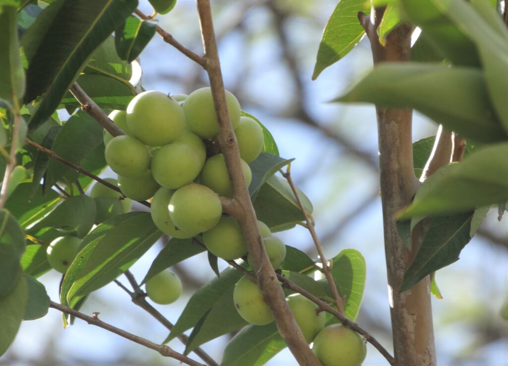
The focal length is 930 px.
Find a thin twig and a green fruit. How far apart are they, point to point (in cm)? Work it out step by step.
Thin twig: pixel (316, 243), depth ≈ 48.3 cm
Green fruit: pixel (155, 118), depth ≈ 41.5 cm
Offset in the image plane ≈ 9.7 cm
Depth offset = 48.3 - 41.5 = 6.8 cm
Total distance = √(offset in the image plane² + depth offset²) = √(9.7² + 6.8²) = 11.8 cm
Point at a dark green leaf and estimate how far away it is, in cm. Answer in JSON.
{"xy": [438, 246], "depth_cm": 42.6}
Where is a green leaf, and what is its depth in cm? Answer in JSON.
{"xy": [109, 255], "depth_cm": 46.2}
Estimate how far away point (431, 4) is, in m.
0.297
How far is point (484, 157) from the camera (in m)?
0.279
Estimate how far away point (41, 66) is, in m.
0.398
